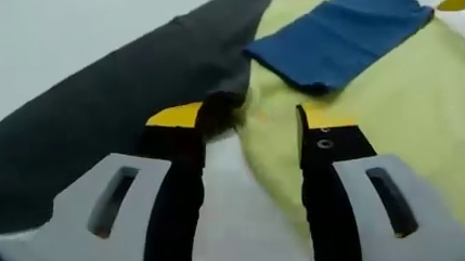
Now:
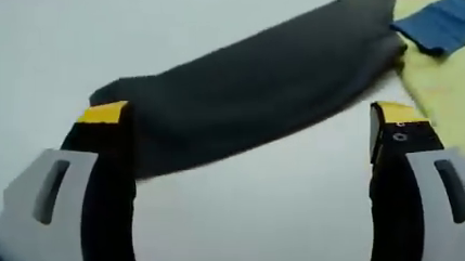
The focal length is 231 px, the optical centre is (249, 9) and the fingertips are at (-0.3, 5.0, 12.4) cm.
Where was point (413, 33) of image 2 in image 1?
[279, 58]
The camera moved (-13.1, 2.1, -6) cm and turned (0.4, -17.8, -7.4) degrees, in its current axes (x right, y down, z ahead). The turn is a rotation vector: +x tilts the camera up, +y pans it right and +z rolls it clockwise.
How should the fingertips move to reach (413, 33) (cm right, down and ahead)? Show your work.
Match in image 1: (279, 58)
Lens distortion: too large to triangulate
Depth by eye ≈ 24.0 cm
Right of the camera ≈ 21.0 cm
Down from the camera ≈ 3.1 cm
From the fingertips = (right, down, depth) - fingertips = (21.0, 3.1, 24.0) - (-0.3, 5.0, 12.4) = (21.3, -1.9, 11.6) cm
Would the fingertips close on that exact spot? no
